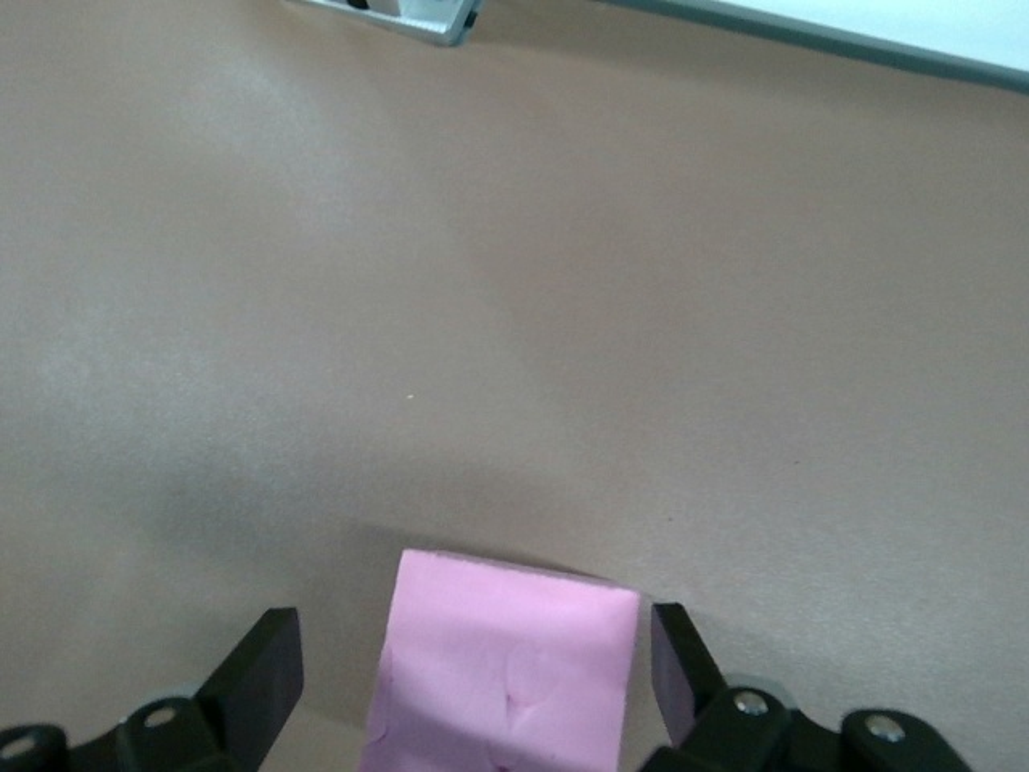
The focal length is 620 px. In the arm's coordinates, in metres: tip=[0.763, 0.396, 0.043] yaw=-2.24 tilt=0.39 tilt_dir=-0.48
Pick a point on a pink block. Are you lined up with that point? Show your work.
Pink block: at (505, 663)
Spot straight below the gripper: (477, 615)
Offset right in the picture ≈ 0.009 m
Offset up in the picture ≈ -0.010 m
Picture right, in the arm's axes = (cos(yaw), sin(yaw)) = (cos(-2.24), sin(-2.24)) = (-0.620, -0.784)
Picture up, in the arm's axes = (-sin(yaw), cos(yaw)) = (0.784, -0.620)
Move = offset right · picture right + offset up · picture up = 0.009 · (-0.620, -0.784) + (-0.010) · (0.784, -0.620) = (-0.013, -0.001) m
Goal = tip + move = (0.763, 0.396) + (-0.013, -0.001) = (0.750, 0.395) m
Distance to move = √((-0.013)² + (-0.001)²) = 0.013 m
Lined up (within 0.02 m)? 0.013 < 0.02, so yes
